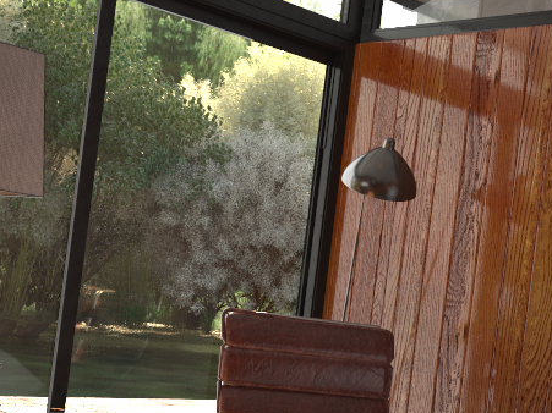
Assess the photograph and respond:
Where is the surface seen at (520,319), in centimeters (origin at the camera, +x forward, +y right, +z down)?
(357, 82, 38)

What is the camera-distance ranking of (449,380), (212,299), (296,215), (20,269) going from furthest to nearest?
(296,215) → (212,299) → (449,380) → (20,269)

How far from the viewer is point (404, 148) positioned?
4083 mm

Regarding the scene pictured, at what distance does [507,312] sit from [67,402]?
149 centimetres

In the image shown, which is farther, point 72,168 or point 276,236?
point 276,236

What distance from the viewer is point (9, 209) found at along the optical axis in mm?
3440

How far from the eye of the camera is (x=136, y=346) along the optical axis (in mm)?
3802

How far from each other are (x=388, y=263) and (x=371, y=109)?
2.04 ft

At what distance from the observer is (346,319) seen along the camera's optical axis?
4.18 m

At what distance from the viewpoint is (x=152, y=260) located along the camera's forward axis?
12.6ft

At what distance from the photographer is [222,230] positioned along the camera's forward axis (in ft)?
13.2

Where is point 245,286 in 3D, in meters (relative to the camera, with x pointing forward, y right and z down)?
(4.11, -0.11, 0.30)

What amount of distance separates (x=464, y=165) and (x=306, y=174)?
0.71m

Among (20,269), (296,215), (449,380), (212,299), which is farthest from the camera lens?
(296,215)

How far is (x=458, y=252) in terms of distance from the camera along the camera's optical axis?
12.5 feet

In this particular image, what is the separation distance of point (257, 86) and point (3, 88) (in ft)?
6.83

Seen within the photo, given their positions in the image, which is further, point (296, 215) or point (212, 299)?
point (296, 215)

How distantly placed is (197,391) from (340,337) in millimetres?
696

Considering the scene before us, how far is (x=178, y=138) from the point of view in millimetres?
3894

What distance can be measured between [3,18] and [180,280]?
108cm

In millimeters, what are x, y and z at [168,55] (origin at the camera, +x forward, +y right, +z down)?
(3860, -367, -519)

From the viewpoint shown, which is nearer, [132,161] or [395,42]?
[132,161]

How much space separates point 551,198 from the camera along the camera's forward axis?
140 inches
